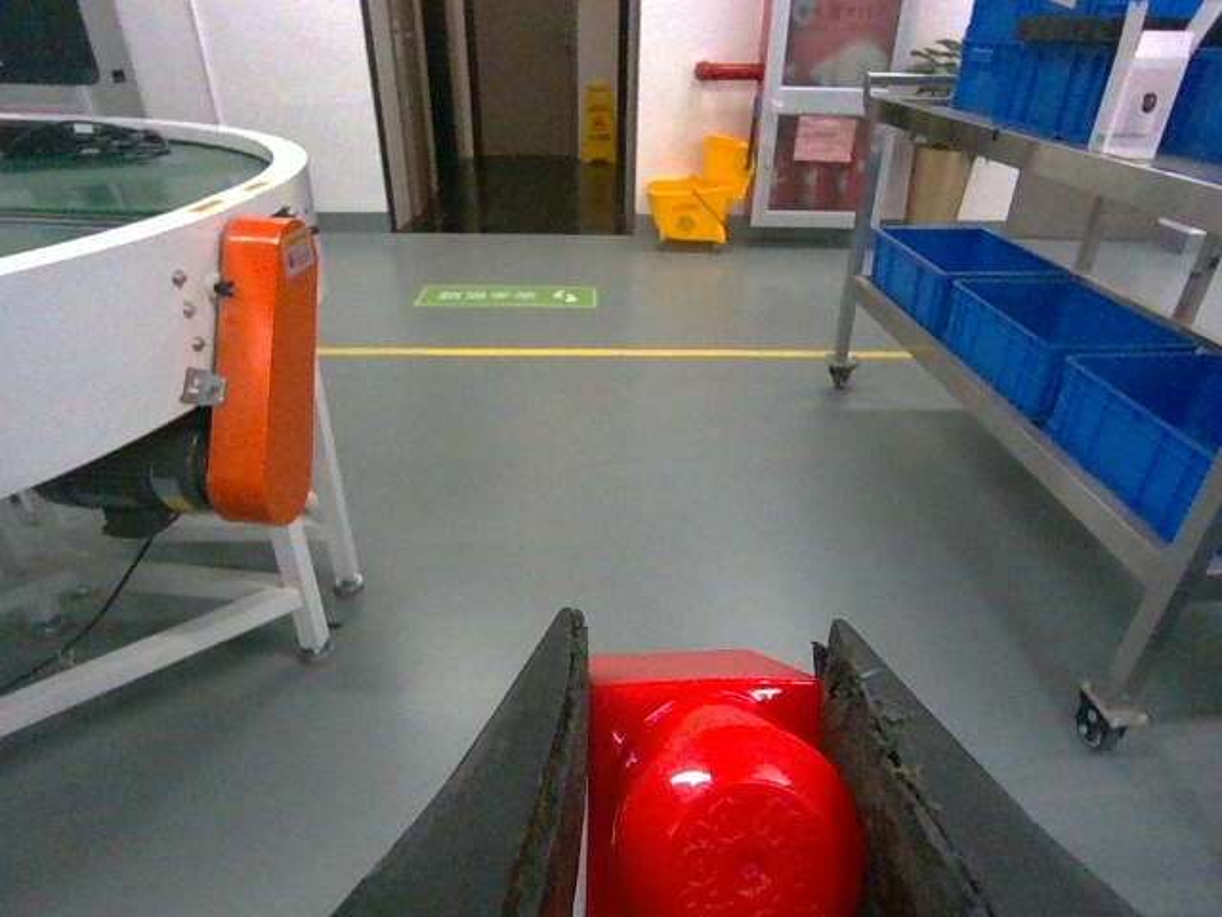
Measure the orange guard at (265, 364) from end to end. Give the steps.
Real size ≈ 42.9 cm
Edge pixels: (257, 521), (274, 218)
Size in the image = √((274 - 257)² + (521 - 218)²) = 303 px
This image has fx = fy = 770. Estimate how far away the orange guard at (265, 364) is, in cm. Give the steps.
Distance = focal length · real size / size in the image = 770 · 42.9 / 303 = 109.0 cm
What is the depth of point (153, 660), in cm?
126.6
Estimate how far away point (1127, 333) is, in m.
1.705
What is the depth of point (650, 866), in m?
0.074
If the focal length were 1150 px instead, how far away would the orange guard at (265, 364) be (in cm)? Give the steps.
Distance = focal length · real size / size in the image = 1150 · 42.9 / 303 = 162.8 cm
